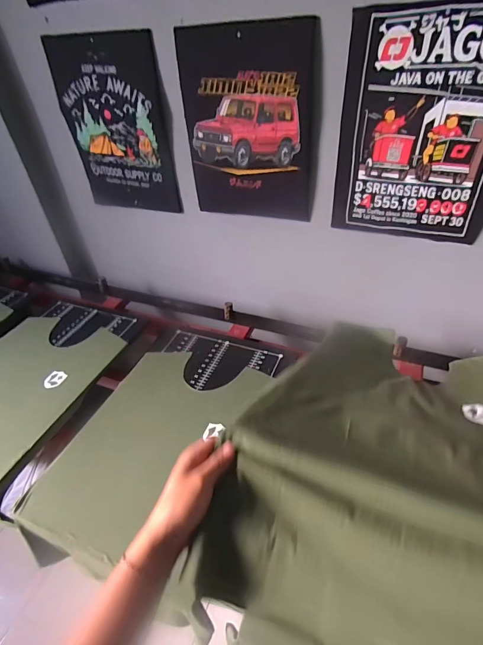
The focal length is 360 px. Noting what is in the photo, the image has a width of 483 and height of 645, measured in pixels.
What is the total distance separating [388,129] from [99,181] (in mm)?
780

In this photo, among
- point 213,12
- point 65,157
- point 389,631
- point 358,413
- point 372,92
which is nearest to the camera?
point 389,631

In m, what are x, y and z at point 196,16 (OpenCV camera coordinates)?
(-0.093, -0.624, 0.736)

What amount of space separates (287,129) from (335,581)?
77.6cm

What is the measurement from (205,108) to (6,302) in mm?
941

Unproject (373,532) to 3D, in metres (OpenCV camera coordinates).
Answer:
(0.135, 0.213, 0.367)

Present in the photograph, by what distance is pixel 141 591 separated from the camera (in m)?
0.35

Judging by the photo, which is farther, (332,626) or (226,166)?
(226,166)

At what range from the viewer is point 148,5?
0.73 metres

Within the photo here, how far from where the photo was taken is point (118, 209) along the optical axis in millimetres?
1173

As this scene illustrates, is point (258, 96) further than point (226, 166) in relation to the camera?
No

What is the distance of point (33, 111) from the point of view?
1003 millimetres

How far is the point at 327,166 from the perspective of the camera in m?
0.79

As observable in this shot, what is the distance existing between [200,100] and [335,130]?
304 millimetres

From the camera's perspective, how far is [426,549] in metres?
0.35

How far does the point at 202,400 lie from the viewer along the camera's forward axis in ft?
2.84

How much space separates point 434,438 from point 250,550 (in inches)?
11.19

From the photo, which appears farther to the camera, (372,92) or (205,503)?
(372,92)

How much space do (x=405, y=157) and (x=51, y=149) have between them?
0.98 metres

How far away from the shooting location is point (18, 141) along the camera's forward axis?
103.2 centimetres

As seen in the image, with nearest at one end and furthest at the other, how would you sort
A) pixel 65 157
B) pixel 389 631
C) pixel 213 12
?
pixel 389 631
pixel 213 12
pixel 65 157

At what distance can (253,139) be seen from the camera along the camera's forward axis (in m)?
0.80

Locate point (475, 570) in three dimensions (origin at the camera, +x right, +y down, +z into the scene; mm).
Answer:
(215, 227, 331)
